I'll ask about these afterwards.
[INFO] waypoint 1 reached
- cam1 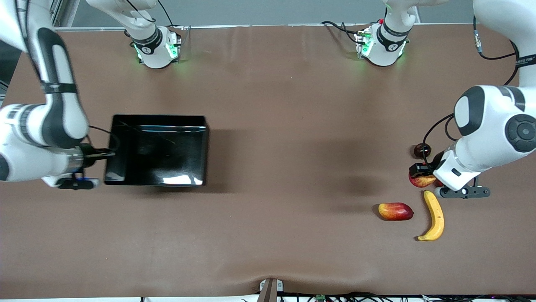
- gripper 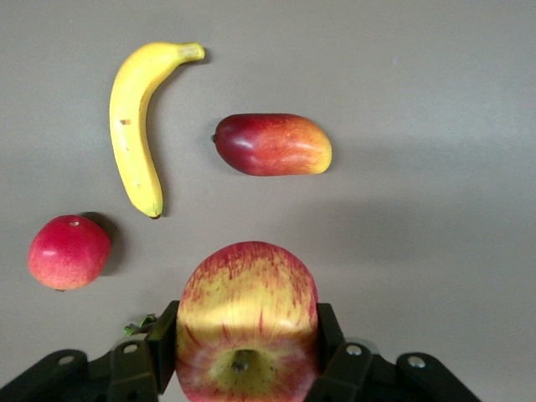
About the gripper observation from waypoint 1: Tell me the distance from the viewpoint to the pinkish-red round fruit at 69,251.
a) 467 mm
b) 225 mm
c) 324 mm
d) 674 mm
c

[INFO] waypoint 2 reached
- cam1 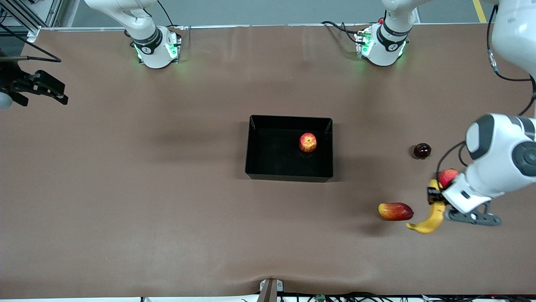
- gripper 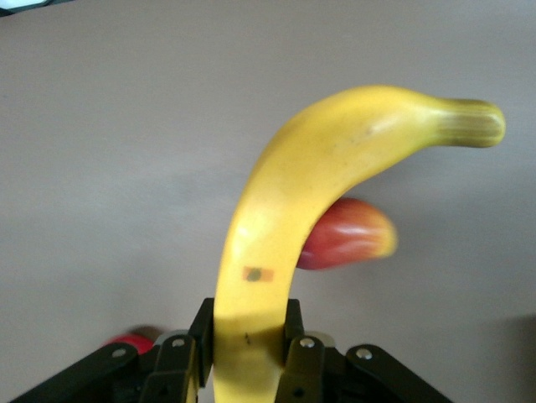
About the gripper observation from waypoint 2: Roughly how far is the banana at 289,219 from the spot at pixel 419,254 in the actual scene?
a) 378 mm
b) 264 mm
b

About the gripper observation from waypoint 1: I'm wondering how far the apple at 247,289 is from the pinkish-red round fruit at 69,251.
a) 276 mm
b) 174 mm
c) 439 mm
a

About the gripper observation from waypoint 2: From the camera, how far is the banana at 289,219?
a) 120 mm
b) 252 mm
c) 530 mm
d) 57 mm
a

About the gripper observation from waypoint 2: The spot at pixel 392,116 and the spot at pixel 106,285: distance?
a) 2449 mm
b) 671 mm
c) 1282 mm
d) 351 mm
d

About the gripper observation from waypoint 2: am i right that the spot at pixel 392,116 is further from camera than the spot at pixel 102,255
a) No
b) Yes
a

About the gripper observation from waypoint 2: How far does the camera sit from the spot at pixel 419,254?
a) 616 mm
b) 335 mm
b

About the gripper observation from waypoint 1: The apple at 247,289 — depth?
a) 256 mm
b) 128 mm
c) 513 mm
b

